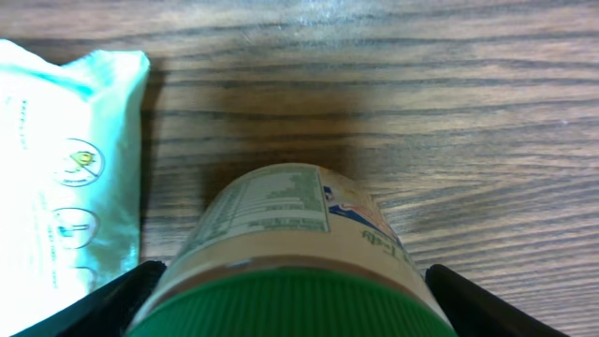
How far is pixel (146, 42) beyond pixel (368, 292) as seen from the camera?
39 mm
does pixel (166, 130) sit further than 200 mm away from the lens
no
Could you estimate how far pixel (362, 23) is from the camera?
92 mm
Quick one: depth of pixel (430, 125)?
101 mm
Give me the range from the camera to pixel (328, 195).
83 mm
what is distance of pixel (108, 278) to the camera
95 mm
